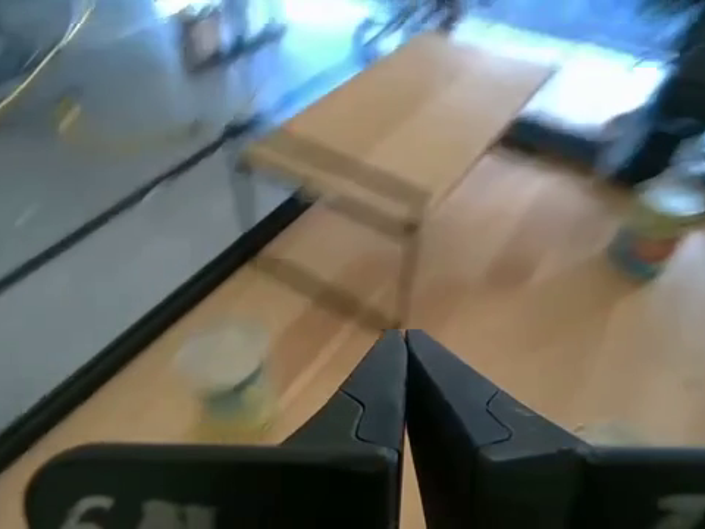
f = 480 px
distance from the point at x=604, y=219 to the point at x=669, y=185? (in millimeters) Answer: A string stretched from the point at x=604, y=219 to the point at x=669, y=185 would measure 108 mm.
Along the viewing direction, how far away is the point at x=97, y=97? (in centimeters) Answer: In this image, the depth of the point at x=97, y=97 is roughly 261.7 cm.
